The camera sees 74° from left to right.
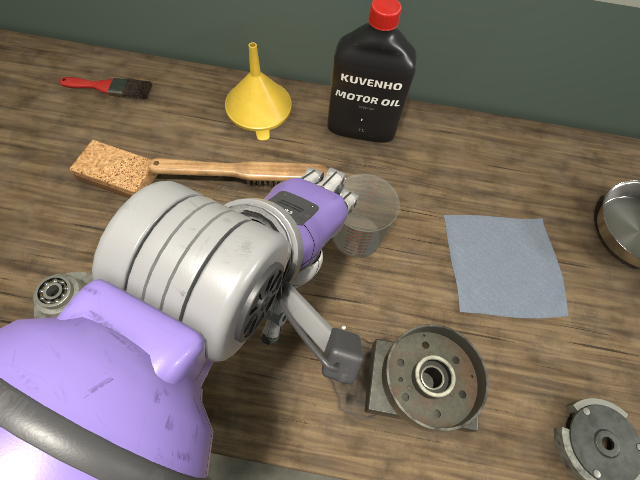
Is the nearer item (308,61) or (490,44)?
(490,44)

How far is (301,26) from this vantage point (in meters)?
0.69

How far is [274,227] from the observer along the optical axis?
0.836 ft

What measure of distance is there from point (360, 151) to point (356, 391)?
383 millimetres

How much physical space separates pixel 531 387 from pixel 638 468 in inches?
5.32

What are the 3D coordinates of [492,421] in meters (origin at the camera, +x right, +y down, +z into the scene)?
(0.216, 0.227, 0.534)

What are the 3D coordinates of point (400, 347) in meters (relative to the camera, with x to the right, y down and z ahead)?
(0.096, 0.128, 0.510)

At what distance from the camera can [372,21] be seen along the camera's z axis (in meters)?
0.55

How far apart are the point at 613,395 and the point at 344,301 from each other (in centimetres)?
37.0

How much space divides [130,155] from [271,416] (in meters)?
0.43

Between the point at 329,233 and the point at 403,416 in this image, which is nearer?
the point at 329,233

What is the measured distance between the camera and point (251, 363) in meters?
0.55

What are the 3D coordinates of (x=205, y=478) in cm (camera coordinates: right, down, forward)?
(-4.5, 9.3, 16.7)

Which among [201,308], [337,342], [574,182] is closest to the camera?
[201,308]

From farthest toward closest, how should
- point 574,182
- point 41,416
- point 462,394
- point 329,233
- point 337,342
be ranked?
point 574,182 → point 462,394 → point 329,233 → point 337,342 → point 41,416

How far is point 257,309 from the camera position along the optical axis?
0.639 feet

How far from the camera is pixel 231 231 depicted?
18.7cm

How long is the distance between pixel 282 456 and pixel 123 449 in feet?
1.37

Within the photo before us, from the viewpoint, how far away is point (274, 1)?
659 millimetres

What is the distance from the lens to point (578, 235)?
0.67 metres

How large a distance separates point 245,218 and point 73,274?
0.49 metres

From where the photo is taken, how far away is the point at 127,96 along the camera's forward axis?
0.74 m

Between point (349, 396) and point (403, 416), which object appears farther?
point (349, 396)
